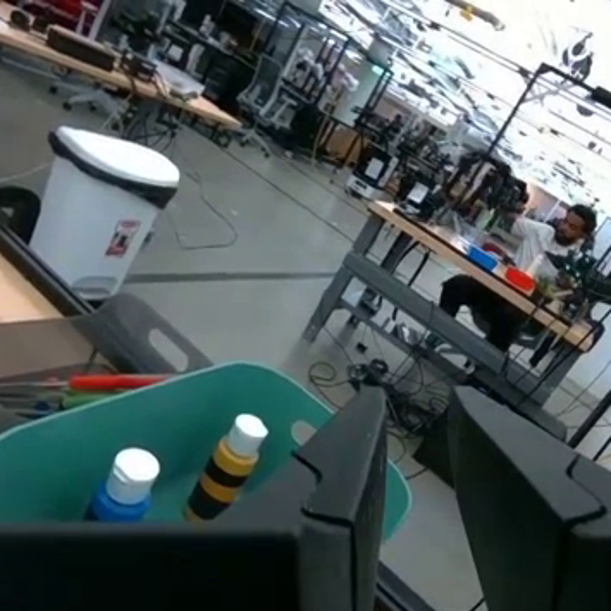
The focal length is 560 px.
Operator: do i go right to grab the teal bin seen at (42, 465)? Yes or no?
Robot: no
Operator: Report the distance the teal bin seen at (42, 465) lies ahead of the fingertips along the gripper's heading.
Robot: roughly 0.165 m
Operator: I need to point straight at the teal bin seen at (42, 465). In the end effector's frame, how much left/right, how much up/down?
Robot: left: 0.191 m, down: 0.134 m
